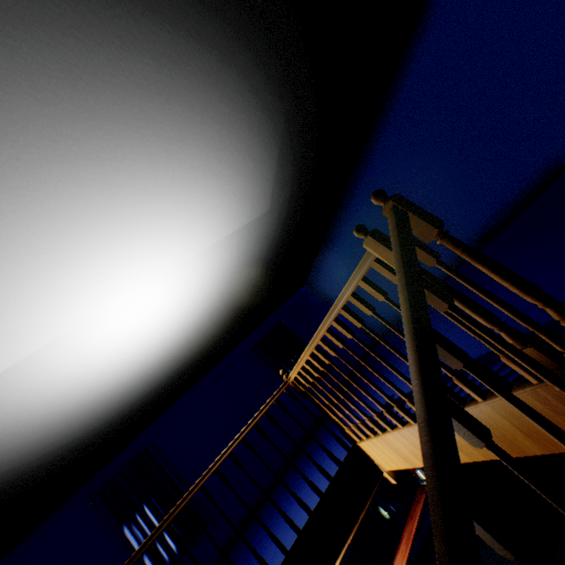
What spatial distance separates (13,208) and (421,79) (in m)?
6.12

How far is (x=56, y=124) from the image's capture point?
1872 mm

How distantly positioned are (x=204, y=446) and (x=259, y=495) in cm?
175

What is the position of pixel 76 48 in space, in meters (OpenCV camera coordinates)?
(-1.25, -1.42, 1.71)

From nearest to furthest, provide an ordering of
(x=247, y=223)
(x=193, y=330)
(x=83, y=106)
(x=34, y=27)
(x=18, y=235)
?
(x=34, y=27) < (x=83, y=106) < (x=18, y=235) < (x=247, y=223) < (x=193, y=330)

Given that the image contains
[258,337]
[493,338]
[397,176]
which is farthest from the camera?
[258,337]

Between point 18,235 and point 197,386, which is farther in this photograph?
point 197,386

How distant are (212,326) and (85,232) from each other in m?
3.94

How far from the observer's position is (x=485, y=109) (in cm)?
466

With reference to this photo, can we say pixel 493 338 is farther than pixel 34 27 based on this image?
No

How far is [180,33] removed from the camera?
209 cm

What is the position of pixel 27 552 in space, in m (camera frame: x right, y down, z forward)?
(-5.04, 5.34, 5.59)

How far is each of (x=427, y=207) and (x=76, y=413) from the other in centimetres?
746

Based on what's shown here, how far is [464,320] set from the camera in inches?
41.4

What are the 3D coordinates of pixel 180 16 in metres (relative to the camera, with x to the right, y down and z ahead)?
(-0.73, -1.91, 2.03)

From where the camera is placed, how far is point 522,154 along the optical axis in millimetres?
4676

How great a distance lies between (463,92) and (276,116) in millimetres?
3522

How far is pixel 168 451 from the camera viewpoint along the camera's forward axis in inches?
273

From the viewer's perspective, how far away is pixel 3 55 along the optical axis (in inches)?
59.5

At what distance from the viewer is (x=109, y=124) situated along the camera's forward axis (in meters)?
2.12

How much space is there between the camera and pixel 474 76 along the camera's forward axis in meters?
4.54

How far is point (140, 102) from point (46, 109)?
637mm

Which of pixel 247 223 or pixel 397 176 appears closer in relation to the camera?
pixel 247 223
